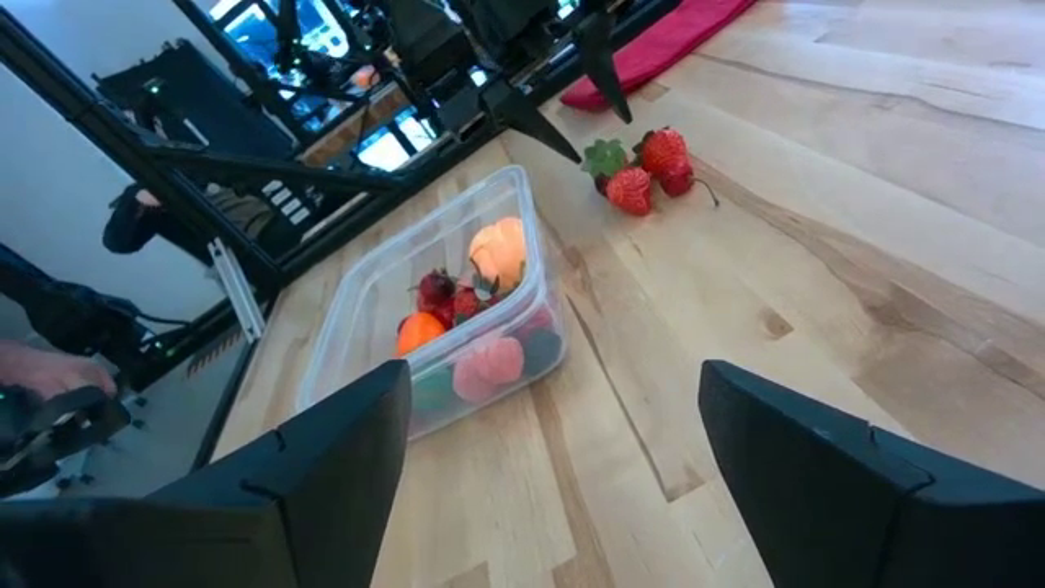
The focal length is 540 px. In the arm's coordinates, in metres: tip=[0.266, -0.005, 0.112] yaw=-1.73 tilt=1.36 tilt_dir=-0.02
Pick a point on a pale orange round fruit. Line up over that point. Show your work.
Pale orange round fruit: at (502, 250)
Going straight down, the gripper lands: below the picture
Gap right in the picture ≈ -0.076 m
Gap up in the picture ≈ 0.225 m
Picture right, in the arm's axes = (cos(yaw), sin(yaw)) = (cos(-1.73), sin(-1.73)) = (-0.159, -0.987)
Picture up, in the arm's axes = (-sin(yaw), cos(yaw)) = (0.987, -0.159)
Move = gap right × picture right + gap up × picture up = -0.076 × (-0.159, -0.987) + 0.225 × (0.987, -0.159) = (0.234, 0.039) m
New position = tip + move = (0.266, -0.005) + (0.234, 0.039) = (0.500, 0.034) m
Length of the move = √(0.234² + 0.039²) = 0.237 m
Lined up to begin with (within 0.02 m)? 0.237 ≥ 0.02, so no
